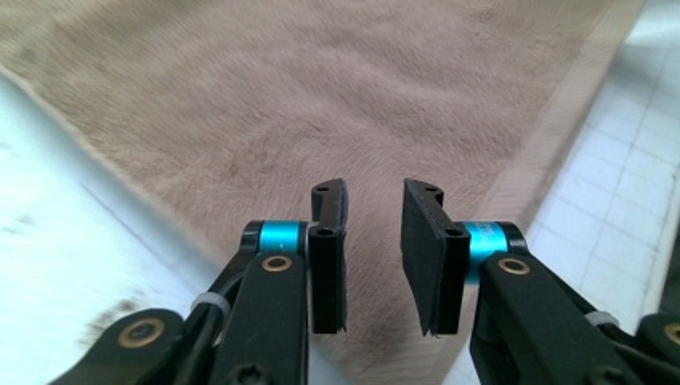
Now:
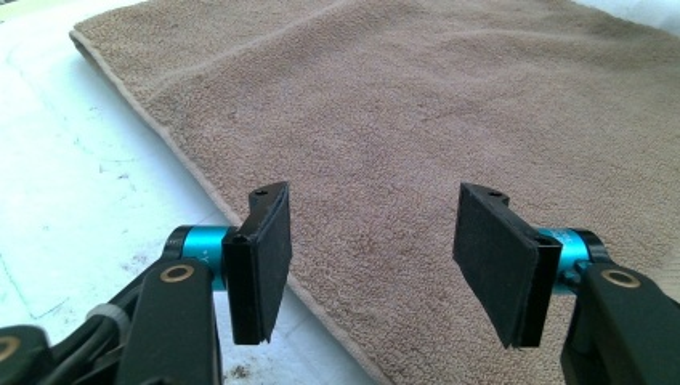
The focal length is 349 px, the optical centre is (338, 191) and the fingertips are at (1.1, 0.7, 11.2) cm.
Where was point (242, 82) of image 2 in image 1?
[111, 31]
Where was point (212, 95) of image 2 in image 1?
[79, 48]
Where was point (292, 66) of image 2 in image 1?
[166, 12]
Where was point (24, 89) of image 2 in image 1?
out of view
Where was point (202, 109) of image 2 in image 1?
[67, 61]
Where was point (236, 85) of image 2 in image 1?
[105, 35]
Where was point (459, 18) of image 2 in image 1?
out of view
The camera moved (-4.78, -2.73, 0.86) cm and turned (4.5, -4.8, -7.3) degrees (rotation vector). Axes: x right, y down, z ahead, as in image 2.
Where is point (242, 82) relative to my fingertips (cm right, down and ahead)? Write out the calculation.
In image 1: (111, 31)
Lens distortion: small
Corrected for the turn = (111, 31) rotated by (-4.5, 4.8, 7.3) degrees = (175, 46)
Disparity in x = 175 - 242 = -67 px
Pixels from centre = 175 - 338 = -163 px
Depth = (focal length * move right - pixels from centre * move ahead) / disparity = (349 * (-4.78) - (-163) * 0.86) / (-67) = (-1668.22 - (-140.18)) / (-67) = -1528.04 / (-67) = 22.8 cm
Right of the camera = (x - centre x) * depth / focal length = (242 - 338) * 22.8 / 349 = -6.3 cm
Down from the camera = (y - centre y) * depth / focal length = (82 - 191) * 22.8 / 349 = -7.1 cm
From the fingertips = (right, down, depth) - fingertips = (-6.3, -7.1, 22.8) - (1.1, 0.7, 11.2) = (-7.4, -7.8, 11.6) cm
Would closing now pinch that exact spot? no
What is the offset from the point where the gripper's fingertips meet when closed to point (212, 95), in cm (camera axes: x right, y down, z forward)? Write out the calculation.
In image 1: (79, 48)
Lens distortion: small
Corrected for the turn = (79, 48) rotated by (-4.5, 4.8, 7.3) degrees = (145, 59)
Disparity in x = 145 - 212 = -67 px
Pixels from centre = 145 - 338 = -193 px
Depth = (focal length * move right - pixels from centre * move ahead) / disparity = (349 * (-4.78) - (-193) * 0.86) / (-67) = (-1668.22 - (-165.98)) / (-67) = -1502.24 / (-67) = 22.4 cm
Right of the camera = (x - centre x) * depth / focal length = (212 - 338) * 22.4 / 349 = -8.1 cm
Down from the camera = (y - centre y) * depth / focal length = (95 - 191) * 22.4 / 349 = -6.2 cm
From the fingertips = (right, down, depth) - fingertips = (-8.1, -6.2, 22.4) - (1.1, 0.7, 11.2) = (-9.2, -6.9, 11.2) cm
Would closing now pinch that exact spot? no
